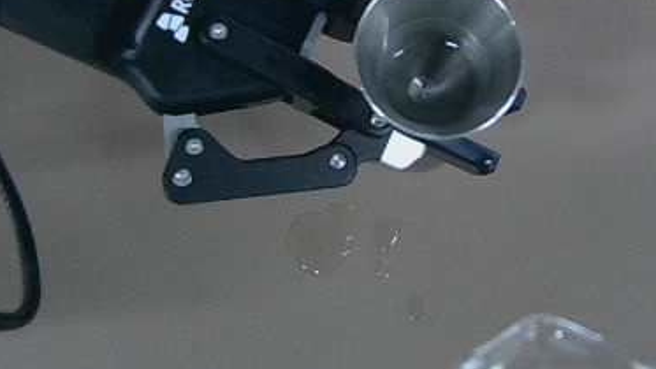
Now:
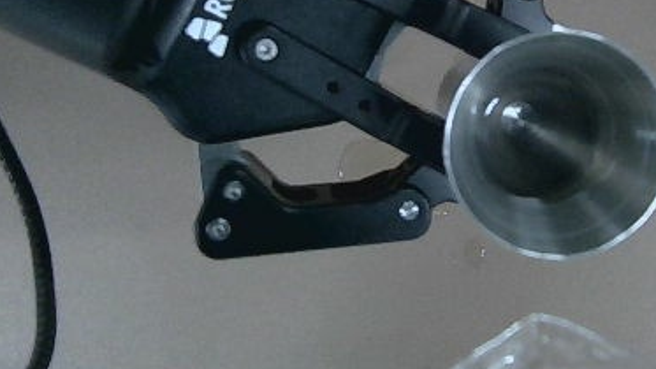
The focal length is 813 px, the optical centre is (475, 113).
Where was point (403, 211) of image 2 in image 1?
[333, 163]
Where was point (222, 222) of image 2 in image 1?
[185, 172]
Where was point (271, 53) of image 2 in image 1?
[223, 34]
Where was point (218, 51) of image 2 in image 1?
[182, 38]
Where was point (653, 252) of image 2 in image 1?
[580, 290]
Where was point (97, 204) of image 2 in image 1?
[63, 296]
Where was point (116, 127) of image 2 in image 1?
[84, 222]
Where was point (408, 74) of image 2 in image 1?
hidden
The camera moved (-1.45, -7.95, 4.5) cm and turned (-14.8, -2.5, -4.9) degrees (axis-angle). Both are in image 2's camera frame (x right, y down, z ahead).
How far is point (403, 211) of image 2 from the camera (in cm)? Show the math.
In image 1: (333, 163)
Lens distortion: small
Corrected for the turn = (333, 163) rotated by (14.8, 2.5, 4.9) degrees = (372, -60)
Parallax in y = -60 - 211 = -271 px
Pixels from centre = -60 - 113 = -173 px
Depth = (focal length × move down - pixels from centre × move ahead) / parallax = (813 × (-7.95) - (-173) × 4.5) / (-271) = (-6463.35 - (-778.5)) / (-271) = -5684.85 / (-271) = 21.0 cm
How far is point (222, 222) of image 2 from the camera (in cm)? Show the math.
In image 1: (185, 172)
Lens distortion: small
Corrected for the turn = (185, 172) rotated by (14.8, 2.5, 4.9) degrees = (225, -63)
Parallax in y = -63 - 222 = -285 px
Pixels from centre = -63 - 113 = -176 px
Depth = (focal length × move down - pixels from centre × move ahead) / parallax = (813 × (-7.95) - (-176) × 4.5) / (-285) = (-6463.35 - (-792)) / (-285) = -5671.35 / (-285) = 19.9 cm
